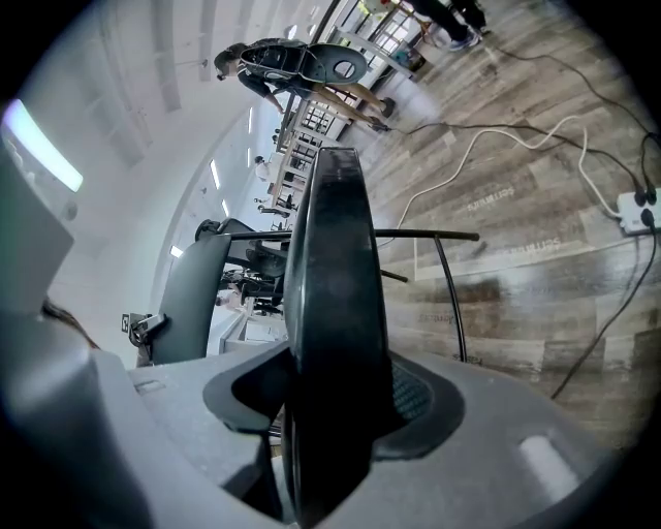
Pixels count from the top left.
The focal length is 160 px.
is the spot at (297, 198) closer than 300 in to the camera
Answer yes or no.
Yes
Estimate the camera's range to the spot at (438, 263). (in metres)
0.526
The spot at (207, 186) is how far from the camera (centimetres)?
346.6
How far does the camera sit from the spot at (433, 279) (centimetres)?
53.5
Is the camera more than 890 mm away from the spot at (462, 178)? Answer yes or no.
No
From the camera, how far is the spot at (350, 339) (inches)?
3.5
